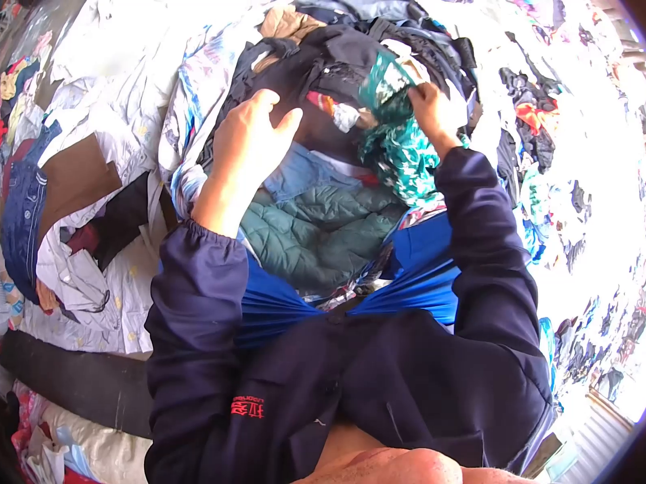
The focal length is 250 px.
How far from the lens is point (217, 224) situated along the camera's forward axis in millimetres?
251

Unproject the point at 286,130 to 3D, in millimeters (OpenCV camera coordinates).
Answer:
(-43, -136, 277)

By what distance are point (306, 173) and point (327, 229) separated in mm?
184

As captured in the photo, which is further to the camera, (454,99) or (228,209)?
(454,99)

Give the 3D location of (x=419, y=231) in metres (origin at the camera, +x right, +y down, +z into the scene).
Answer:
(0.229, -0.022, 0.560)

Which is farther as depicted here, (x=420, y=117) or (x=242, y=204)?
(x=420, y=117)

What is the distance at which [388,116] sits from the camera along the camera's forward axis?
0.50m

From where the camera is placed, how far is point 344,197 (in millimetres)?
742

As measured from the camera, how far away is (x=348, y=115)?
0.62m

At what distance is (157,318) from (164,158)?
23.75 inches

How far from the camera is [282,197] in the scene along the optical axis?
26.92 inches

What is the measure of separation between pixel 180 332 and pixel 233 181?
188 millimetres

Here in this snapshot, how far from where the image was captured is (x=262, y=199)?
2.298 feet

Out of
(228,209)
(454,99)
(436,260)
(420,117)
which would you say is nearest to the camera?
(228,209)

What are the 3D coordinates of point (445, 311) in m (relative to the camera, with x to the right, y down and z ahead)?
(0.244, 0.139, 0.435)

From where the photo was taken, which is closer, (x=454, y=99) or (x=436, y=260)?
(x=436, y=260)

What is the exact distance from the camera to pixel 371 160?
2.201ft

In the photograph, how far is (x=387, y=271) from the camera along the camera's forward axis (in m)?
0.73

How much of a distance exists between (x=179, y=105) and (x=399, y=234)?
75.0 cm

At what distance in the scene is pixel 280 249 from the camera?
0.60 meters

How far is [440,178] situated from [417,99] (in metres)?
0.15

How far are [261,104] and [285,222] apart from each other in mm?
468

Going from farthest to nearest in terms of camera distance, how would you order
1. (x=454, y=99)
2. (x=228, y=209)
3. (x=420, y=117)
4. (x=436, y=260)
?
(x=454, y=99) > (x=436, y=260) > (x=420, y=117) > (x=228, y=209)
